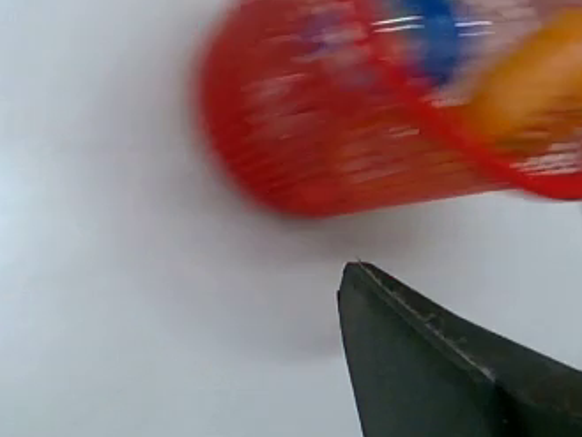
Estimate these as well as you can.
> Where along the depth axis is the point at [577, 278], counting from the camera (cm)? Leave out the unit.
71.4
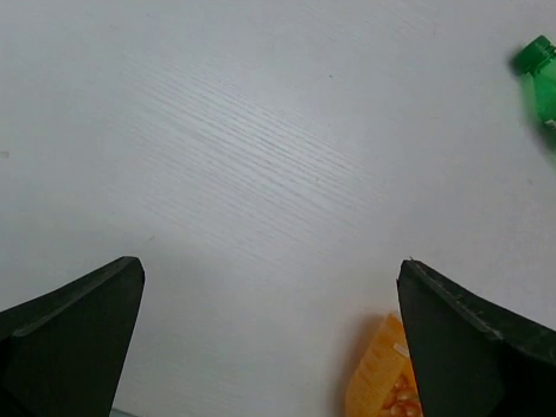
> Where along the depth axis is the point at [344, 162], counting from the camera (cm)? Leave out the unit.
37.4
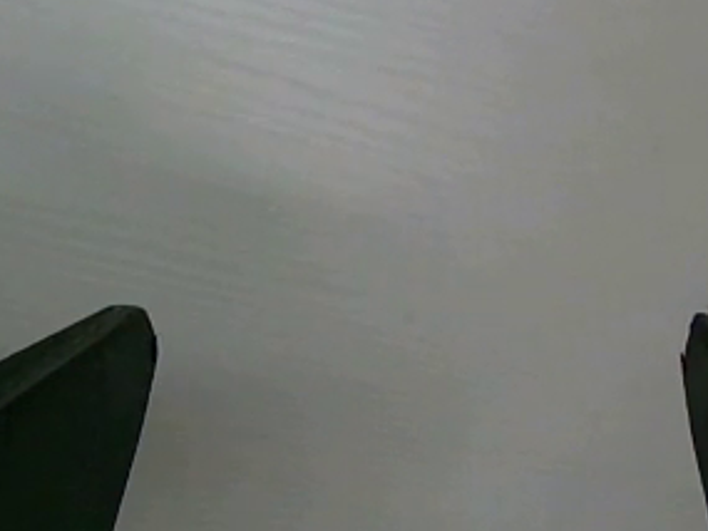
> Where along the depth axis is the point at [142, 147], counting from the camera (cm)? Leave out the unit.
26.8
